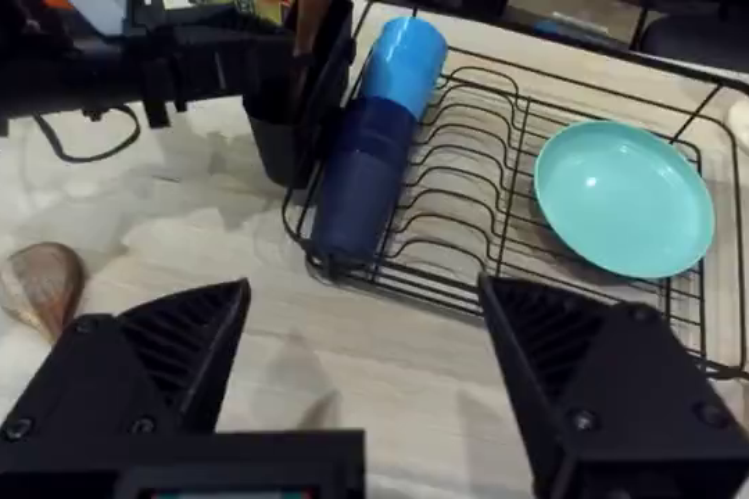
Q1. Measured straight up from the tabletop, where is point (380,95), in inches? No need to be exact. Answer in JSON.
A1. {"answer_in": 4}

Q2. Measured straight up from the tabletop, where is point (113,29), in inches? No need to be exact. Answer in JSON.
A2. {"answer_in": 8}

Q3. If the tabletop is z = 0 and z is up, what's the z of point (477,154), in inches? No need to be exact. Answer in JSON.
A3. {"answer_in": 0}

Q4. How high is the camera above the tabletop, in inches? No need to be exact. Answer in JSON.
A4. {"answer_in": 17}

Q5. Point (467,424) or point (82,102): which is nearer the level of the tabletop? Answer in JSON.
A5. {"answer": "point (467,424)"}

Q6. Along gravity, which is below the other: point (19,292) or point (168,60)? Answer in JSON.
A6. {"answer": "point (19,292)"}

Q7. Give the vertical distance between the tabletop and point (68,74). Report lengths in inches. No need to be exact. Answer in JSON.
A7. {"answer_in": 8}

